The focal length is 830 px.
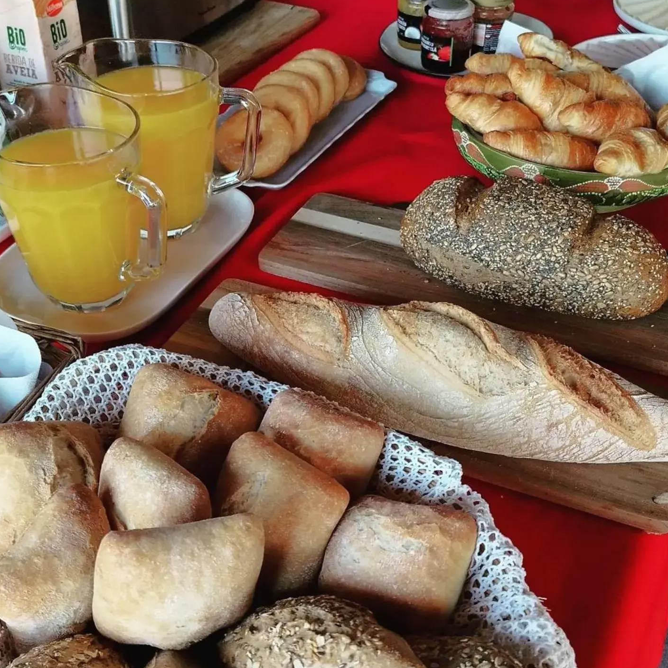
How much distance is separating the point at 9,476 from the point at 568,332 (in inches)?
23.8

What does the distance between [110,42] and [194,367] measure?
0.48 meters

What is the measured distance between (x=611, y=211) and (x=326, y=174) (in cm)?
41

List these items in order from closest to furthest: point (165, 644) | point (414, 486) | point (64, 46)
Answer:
point (165, 644) < point (414, 486) < point (64, 46)

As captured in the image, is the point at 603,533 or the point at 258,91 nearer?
the point at 603,533

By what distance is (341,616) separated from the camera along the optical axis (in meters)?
0.52

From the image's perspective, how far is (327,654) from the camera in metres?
0.49

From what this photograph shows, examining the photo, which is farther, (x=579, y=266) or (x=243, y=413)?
(x=579, y=266)

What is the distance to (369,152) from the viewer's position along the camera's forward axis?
50.7 inches

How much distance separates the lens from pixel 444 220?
37.6 inches

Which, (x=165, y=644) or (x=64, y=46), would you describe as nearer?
(x=165, y=644)

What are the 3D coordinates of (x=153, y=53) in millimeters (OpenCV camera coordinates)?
(-223, -344, 1035)

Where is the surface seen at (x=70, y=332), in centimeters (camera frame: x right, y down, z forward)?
(-28, 0, 89)

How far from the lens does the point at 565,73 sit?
4.08 feet

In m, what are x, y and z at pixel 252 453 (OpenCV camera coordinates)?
(-0.06, 0.09, 0.62)

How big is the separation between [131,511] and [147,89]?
62 centimetres

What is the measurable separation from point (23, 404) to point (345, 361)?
1.00 ft

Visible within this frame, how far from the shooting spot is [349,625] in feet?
1.67

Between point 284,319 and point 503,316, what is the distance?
0.87 ft

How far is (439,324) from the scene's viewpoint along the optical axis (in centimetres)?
82

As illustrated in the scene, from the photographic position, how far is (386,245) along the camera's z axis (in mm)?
1063

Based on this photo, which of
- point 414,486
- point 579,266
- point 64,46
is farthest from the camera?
point 64,46

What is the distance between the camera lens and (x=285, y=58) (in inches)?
61.1
